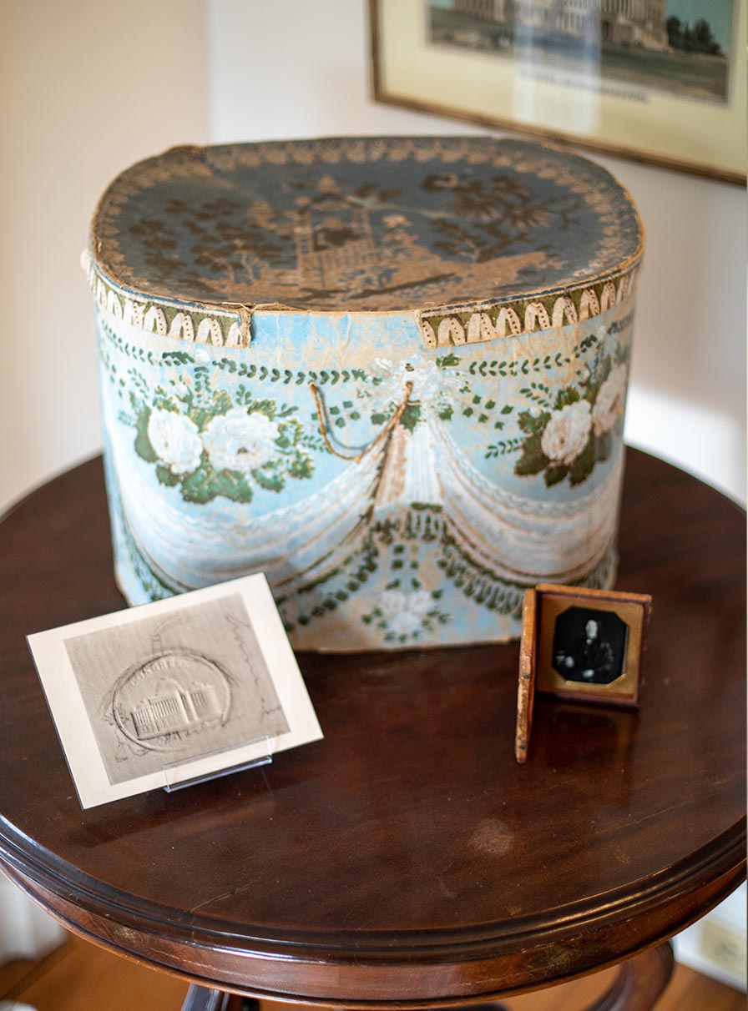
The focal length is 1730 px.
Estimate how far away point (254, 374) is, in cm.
123.5
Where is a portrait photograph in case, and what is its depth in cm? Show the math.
Position in the image: (579, 649)
Edges: (514, 750), (634, 595)
Apparent span = √((634 − 514)² + (750 − 595)²) = 196 px
Real span ≈ 14.5 cm
Depth = focal length × real span ÷ apparent span = 1730 × 14.5 ÷ 196 = 128.0 cm
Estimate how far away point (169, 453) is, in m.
1.279
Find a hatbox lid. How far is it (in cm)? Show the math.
Position in the image: (366, 227)
Edges: (91, 230), (638, 223)
Apparent span = √((638 − 91)² + (230 − 223)²) = 547 px
Real span ≈ 43.3 cm
Depth = focal length × real span ÷ apparent span = 1730 × 43.3 ÷ 547 = 136.9 cm
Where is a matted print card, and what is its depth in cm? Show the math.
Position in the image: (174, 690)
Edges: (53, 716), (298, 666)
Apparent span = √((298 − 53)² + (716 − 666)²) = 250 px
Real span ≈ 17.8 cm
Depth = focal length × real span ÷ apparent span = 1730 × 17.8 ÷ 250 = 123.2 cm
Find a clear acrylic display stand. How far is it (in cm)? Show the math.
Position in the image: (219, 772)
Edges: (166, 780), (270, 749)
Apparent span = √((270 − 166)² + (780 − 749)²) = 109 px
Real span ≈ 7.6 cm
Depth = focal length × real span ÷ apparent span = 1730 × 7.6 ÷ 109 = 120.6 cm
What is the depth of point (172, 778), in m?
1.207
